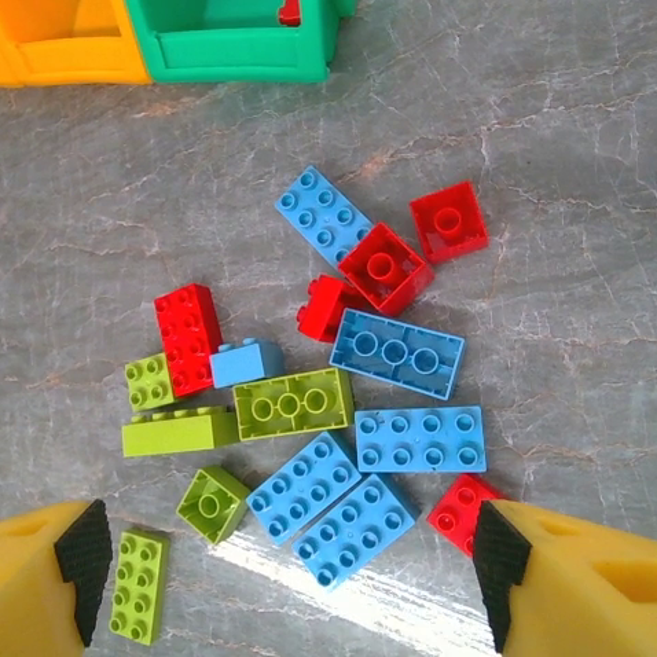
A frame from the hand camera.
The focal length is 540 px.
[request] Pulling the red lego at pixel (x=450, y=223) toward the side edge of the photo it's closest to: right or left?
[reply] right
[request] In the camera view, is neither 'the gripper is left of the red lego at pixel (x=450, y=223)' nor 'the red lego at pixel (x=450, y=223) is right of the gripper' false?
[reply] yes
